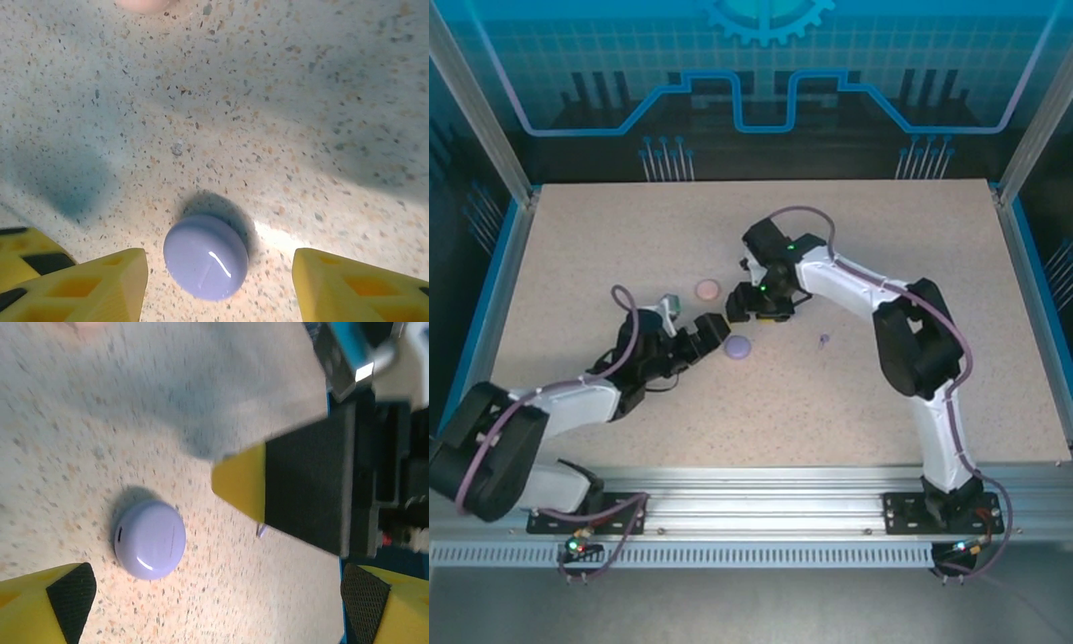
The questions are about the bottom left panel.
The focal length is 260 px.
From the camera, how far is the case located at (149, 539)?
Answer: 15.4 centimetres
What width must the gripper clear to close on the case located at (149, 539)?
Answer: 4.6 centimetres
